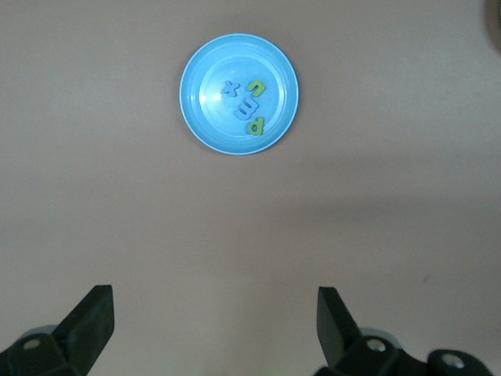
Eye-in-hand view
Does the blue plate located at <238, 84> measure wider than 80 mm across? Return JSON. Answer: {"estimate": true}
